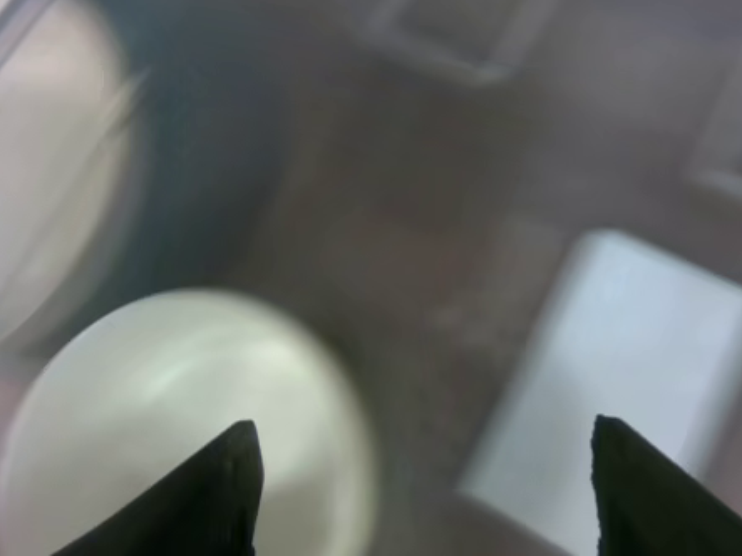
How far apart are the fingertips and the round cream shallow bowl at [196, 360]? about 14.7 centimetres
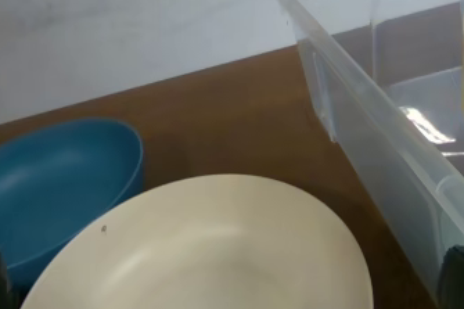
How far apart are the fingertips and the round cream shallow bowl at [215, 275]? about 23.1 centimetres
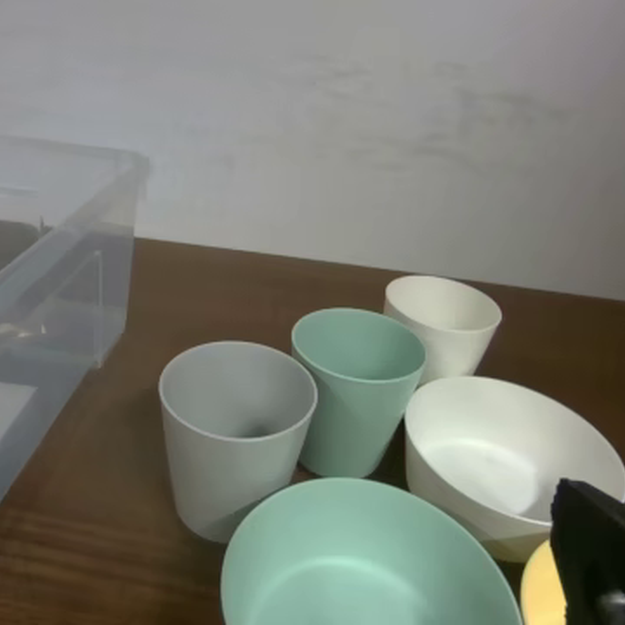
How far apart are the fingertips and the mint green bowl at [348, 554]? about 20.8 centimetres
